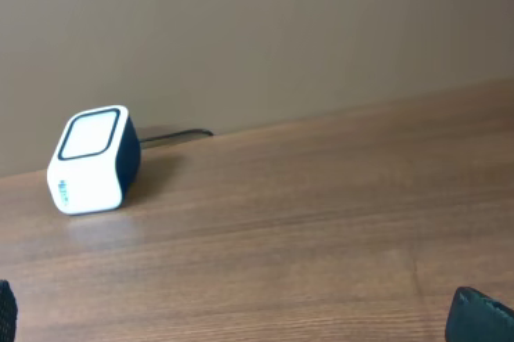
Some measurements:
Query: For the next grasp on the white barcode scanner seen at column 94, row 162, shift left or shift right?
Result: left
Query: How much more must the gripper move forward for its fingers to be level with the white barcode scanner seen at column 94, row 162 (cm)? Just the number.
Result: 38.2
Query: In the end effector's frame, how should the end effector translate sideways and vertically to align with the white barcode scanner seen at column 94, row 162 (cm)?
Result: left by 15.8; down by 16.2
